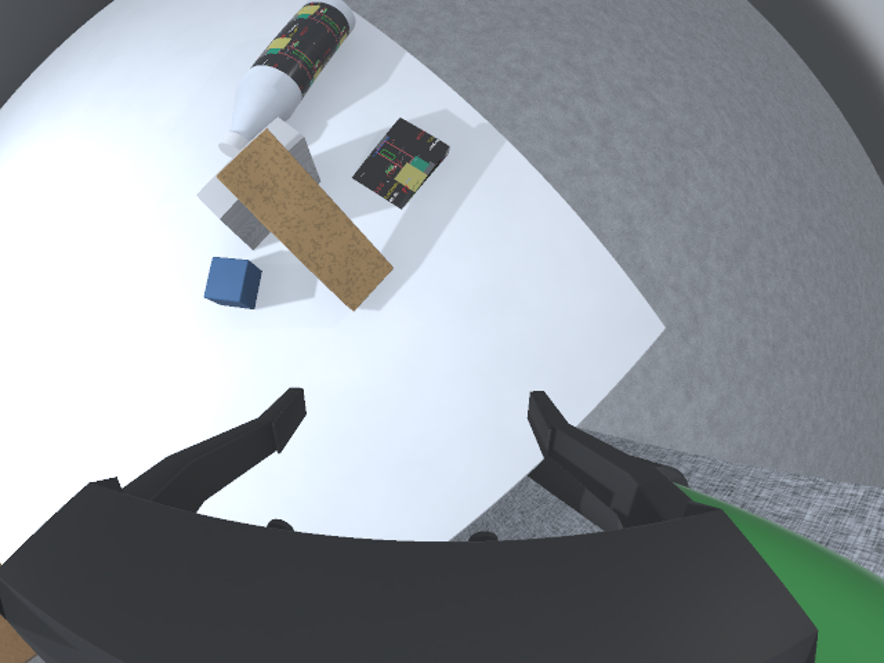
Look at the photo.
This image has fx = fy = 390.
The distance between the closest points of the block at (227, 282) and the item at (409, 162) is 0.12 m.
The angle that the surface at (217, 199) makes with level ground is 0°.
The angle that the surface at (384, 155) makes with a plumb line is 79°.
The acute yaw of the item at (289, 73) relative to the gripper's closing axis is 71°.
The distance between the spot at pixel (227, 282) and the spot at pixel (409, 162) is 0.19 m.
